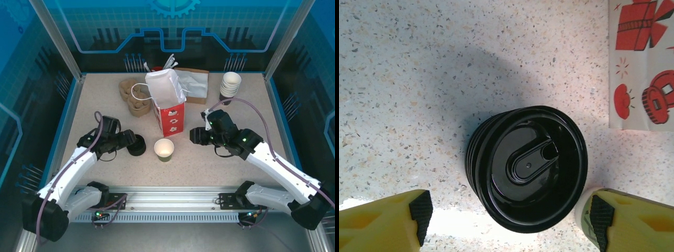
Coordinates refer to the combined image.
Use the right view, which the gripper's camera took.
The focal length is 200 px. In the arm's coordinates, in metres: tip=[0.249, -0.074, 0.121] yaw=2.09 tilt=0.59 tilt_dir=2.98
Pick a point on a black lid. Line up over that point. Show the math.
Black lid: at (526, 167)
Going straight down, the gripper lands at: (480, 173)
Error right in the image: about 0.036 m
Error up in the image: about 0.001 m
Image right, in the arm's axes = (cos(yaw), sin(yaw)) = (cos(2.09), sin(2.09)) = (-0.496, 0.868)
Image up, in the arm's axes = (-sin(yaw), cos(yaw)) = (-0.868, -0.496)
Move = error right * image right + error up * image up = 0.036 * (-0.496, 0.868) + 0.001 * (-0.868, -0.496) = (-0.019, 0.031) m
Goal = tip + move = (0.249, -0.074) + (-0.019, 0.031) = (0.230, -0.043) m
Length of the move = sqrt((-0.019)^2 + 0.031^2) = 0.036 m
Already lined up (within 0.02 m)? 0.036 >= 0.02, so no
